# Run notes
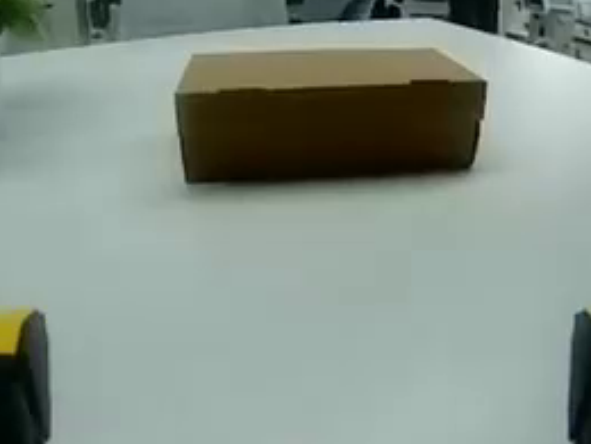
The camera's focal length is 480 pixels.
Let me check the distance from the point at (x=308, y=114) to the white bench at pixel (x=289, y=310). 0.198 m
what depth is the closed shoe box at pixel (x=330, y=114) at 0.437 m
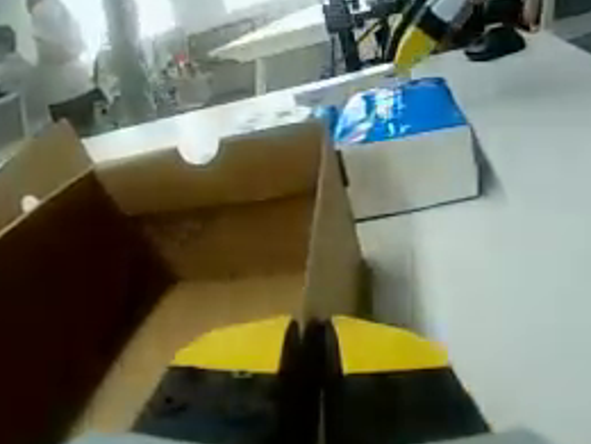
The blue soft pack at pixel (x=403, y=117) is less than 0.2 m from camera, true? no
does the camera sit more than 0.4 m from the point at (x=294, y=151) no
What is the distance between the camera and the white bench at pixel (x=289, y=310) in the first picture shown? 0.317 m
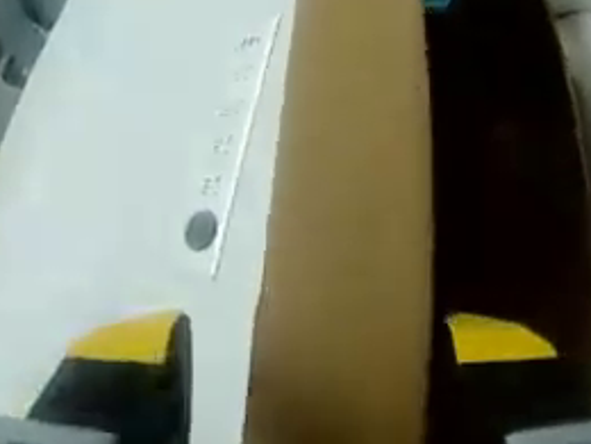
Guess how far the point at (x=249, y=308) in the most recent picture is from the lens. 0.404 m
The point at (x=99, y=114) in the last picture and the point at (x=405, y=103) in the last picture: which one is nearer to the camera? the point at (x=405, y=103) in the last picture
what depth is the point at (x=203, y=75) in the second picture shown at 4.338 m
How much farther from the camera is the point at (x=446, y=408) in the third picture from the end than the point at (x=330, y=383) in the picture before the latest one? 0.137 m
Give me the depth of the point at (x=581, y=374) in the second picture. 0.169 m
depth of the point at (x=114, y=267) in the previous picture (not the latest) 0.292 m
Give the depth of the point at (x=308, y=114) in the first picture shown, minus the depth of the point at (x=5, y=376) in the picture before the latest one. 0.244 m
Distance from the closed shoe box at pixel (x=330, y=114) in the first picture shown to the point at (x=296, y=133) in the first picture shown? 0.036 m
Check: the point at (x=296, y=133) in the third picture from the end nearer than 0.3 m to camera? no
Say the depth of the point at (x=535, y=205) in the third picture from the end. 0.413 m
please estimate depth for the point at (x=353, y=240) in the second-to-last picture 0.255 m
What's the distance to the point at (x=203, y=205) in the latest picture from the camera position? 0.465 m
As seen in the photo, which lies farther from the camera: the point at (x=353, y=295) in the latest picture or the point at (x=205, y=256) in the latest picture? the point at (x=205, y=256) in the latest picture
